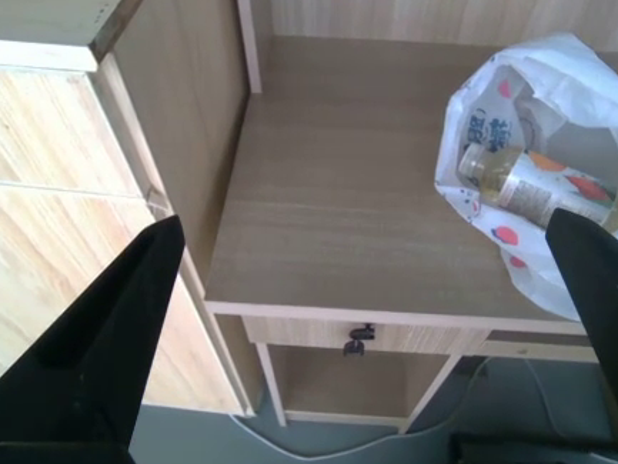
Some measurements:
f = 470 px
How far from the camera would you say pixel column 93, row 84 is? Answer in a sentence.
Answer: Pixel column 93, row 84 sits 32.9 centimeters from the camera.
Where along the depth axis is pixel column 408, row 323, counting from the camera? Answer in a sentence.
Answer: Pixel column 408, row 323 sits 49.8 centimeters from the camera.
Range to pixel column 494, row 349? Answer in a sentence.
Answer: The distance between the lens and pixel column 494, row 349 is 58.8 centimeters.
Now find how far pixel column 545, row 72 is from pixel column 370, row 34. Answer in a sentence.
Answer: The distance of pixel column 370, row 34 from pixel column 545, row 72 is about 29.6 centimeters.
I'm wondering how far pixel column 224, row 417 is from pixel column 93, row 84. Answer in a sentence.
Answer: Going straight from pixel column 93, row 84 to pixel column 224, row 417 covers 93.9 centimeters.
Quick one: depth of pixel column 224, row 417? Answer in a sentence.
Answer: Pixel column 224, row 417 sits 110.0 centimeters from the camera.
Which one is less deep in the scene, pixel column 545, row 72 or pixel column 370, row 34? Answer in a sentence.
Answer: Of pixel column 545, row 72 and pixel column 370, row 34, nearest the camera position is pixel column 545, row 72.
